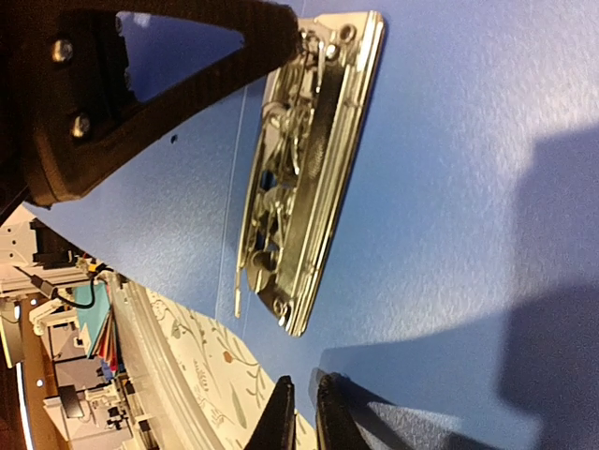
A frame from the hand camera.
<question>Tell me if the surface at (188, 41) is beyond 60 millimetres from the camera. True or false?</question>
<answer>True</answer>
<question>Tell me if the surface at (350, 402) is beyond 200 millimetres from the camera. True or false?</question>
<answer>False</answer>
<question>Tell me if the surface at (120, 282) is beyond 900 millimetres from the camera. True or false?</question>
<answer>False</answer>
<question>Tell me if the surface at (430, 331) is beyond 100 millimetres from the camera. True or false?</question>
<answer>False</answer>
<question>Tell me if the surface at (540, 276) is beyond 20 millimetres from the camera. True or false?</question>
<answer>True</answer>
